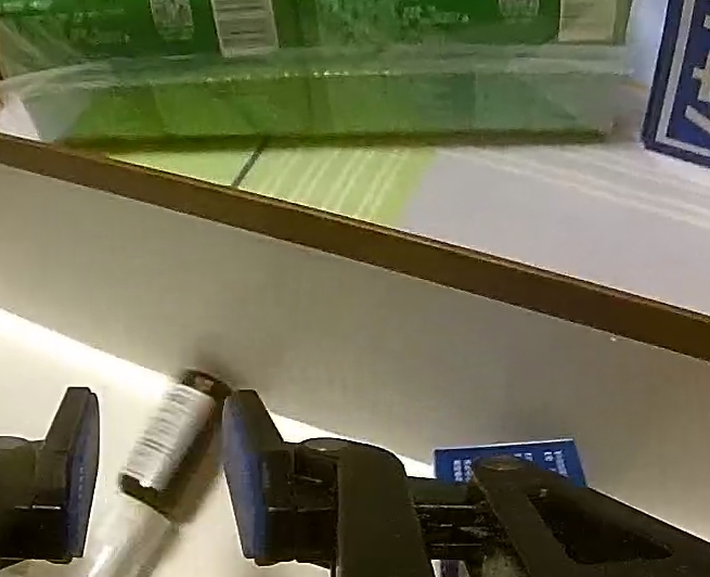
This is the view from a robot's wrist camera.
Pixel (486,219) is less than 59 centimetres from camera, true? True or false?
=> true
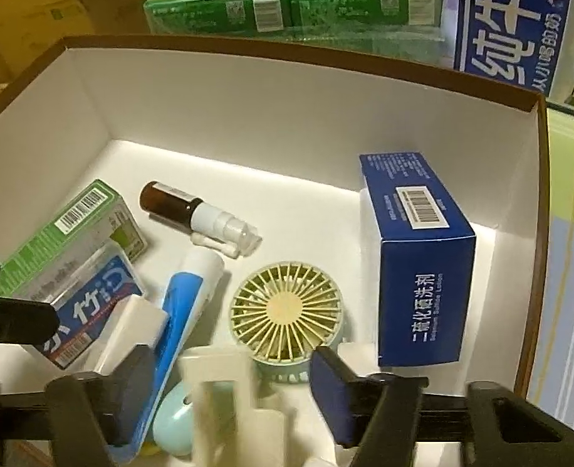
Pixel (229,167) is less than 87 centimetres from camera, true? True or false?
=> true
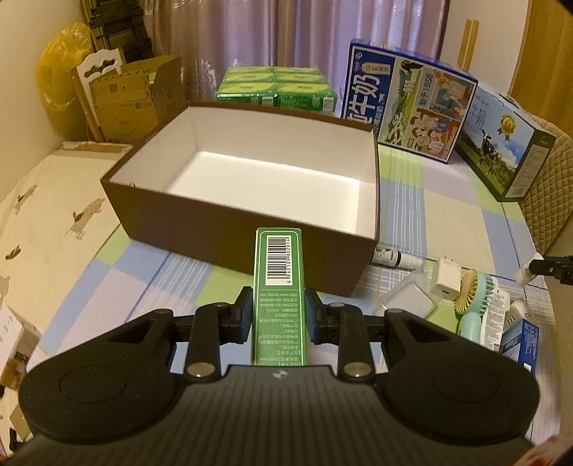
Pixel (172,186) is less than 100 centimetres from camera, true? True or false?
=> true
